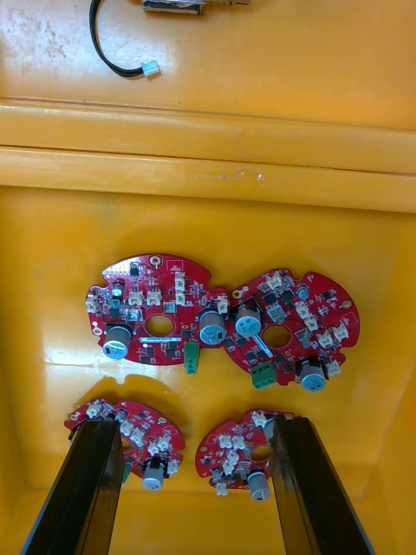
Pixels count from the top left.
Operator: What is the direct line distance between the red circuit boards at pixel (x=156, y=317) and pixel (x=373, y=411) (inches)?
Robot: 7.4 inches
Operator: How far is pixel (x=46, y=412) from me, looking through this camera (inches)?
Robot: 10.3 inches
Operator: depth check: the red circuit boards at pixel (x=156, y=317) vs pixel (x=29, y=116), which is farther
Robot: the red circuit boards at pixel (x=156, y=317)
Operator: how far away is pixel (x=29, y=116) from pixel (x=210, y=291)
Report lengths in inches.
Robot: 5.3 inches
Operator: How far does pixel (x=395, y=529) lie from the point of view of this shot (inches)?
Robot: 10.6 inches
Operator: Tell which is farther away: pixel (x=210, y=291) or pixel (x=373, y=411).
Robot: pixel (x=373, y=411)
Operator: Estimate the camera's range to pixel (x=165, y=544). Report lengths in inches.
Robot: 10.5 inches
Operator: What's the z-distance of pixel (x=157, y=435) from the camera (inches)?
Robot: 10.0 inches
